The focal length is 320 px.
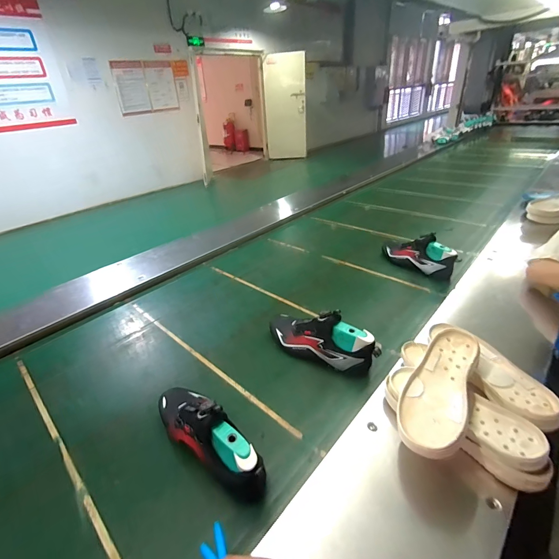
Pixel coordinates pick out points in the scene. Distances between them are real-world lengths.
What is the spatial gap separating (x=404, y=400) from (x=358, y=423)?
0.100 metres

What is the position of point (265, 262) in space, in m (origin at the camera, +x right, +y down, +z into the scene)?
(-0.054, -0.067, 1.191)

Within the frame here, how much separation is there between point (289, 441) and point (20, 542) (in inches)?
18.03

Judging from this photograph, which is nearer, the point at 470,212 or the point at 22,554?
the point at 22,554

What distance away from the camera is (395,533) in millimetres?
456

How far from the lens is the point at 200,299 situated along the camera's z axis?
1.016 meters

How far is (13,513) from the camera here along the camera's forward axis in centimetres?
53.3

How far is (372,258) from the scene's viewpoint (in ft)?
3.804

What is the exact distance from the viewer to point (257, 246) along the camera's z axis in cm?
129.4

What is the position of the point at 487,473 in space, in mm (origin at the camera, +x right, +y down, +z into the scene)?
(318, 297, 524)

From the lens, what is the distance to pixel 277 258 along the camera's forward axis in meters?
1.214

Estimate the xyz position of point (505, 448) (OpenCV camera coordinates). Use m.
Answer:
(0.327, 0.243, 0.493)

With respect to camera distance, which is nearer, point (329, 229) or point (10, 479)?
point (10, 479)

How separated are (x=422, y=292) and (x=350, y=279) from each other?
0.213 metres

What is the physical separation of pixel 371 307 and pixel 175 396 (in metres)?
0.572

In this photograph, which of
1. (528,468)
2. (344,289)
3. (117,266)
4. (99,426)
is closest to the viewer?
(528,468)

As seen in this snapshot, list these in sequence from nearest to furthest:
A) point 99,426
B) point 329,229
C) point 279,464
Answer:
point 279,464 < point 99,426 < point 329,229

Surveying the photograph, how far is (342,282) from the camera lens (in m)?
1.047

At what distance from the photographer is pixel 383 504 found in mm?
485

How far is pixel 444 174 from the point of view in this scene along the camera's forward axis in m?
2.270

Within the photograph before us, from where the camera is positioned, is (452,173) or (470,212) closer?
(470,212)

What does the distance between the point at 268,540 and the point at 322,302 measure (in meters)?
0.618

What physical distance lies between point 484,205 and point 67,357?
5.730ft
